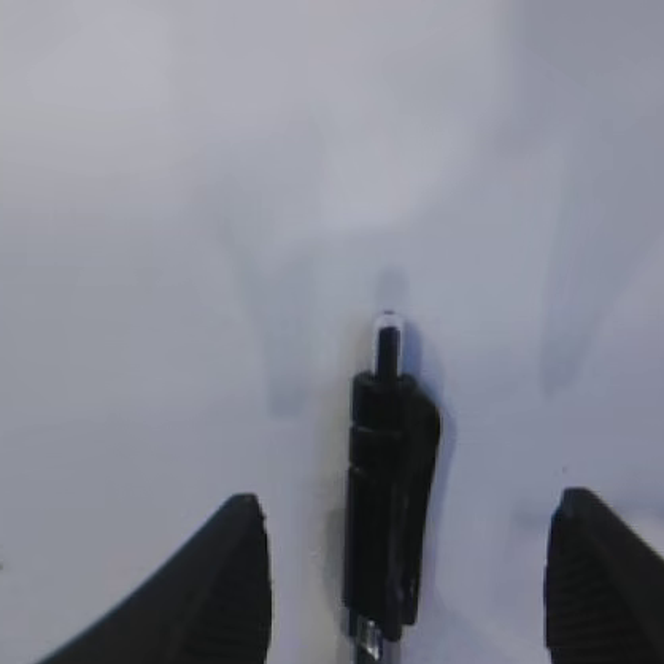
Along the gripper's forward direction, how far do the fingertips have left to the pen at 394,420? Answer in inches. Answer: ~0.6 in.
